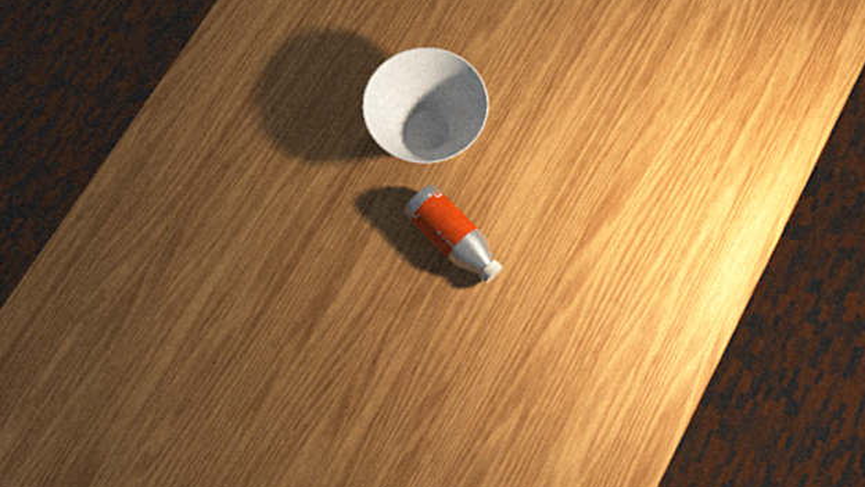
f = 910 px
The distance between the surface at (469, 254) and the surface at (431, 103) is 24 cm.
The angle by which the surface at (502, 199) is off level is 0°.
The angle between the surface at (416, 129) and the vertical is 90°.
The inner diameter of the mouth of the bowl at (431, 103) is 16 cm.
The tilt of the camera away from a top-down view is 17°.
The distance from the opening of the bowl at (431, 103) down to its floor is 8 cm.
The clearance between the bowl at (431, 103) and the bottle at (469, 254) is 3 cm.
